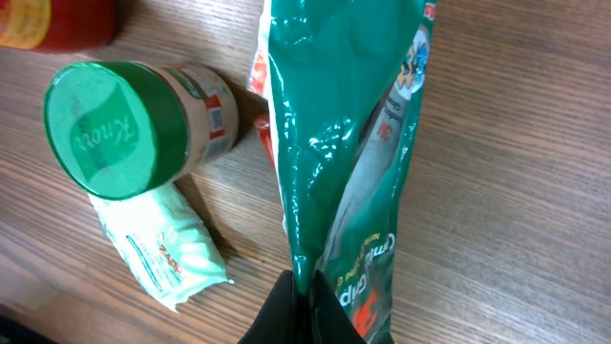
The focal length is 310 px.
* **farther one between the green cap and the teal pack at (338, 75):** The green cap.
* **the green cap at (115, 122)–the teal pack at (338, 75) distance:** 0.112 metres.
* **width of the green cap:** 0.071 metres.
